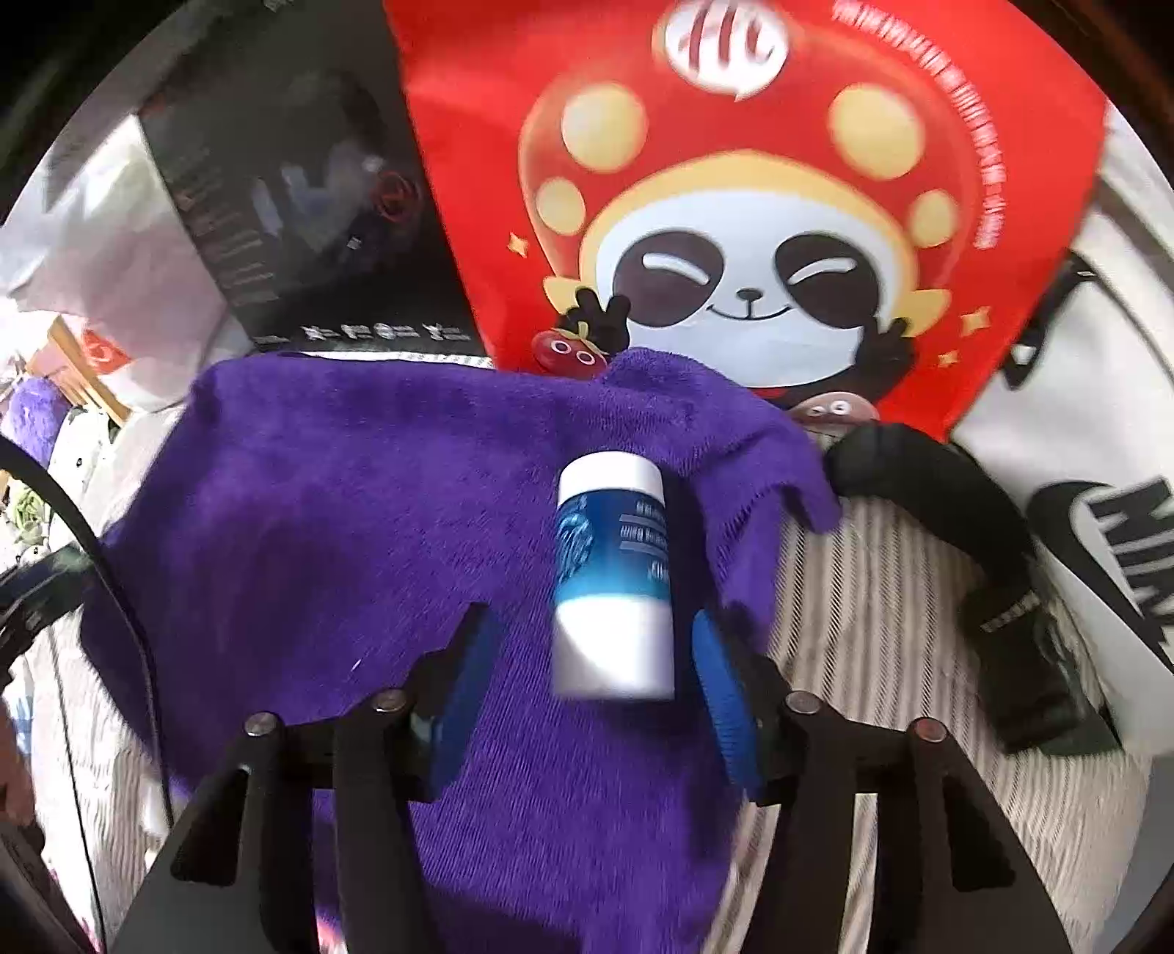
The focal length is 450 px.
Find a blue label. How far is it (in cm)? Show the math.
Location: (613, 538)
Endpoints: (557, 546), (666, 545)
Span in pixels = √((666 − 557)² + (546 − 545)²) = 109 px
Actual span ≈ 3.3 cm
Depth = focal length × actual span / span in pixels = 450 × 3.3 / 109 = 13.6 cm
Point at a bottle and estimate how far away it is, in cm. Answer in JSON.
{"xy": [613, 607], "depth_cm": 12.1}
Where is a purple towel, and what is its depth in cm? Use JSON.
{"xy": [312, 531], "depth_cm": 17.8}
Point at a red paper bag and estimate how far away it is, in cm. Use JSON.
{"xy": [821, 197], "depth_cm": 9.9}
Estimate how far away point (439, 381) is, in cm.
17.3
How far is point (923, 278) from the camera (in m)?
0.107
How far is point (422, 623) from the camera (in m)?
0.155
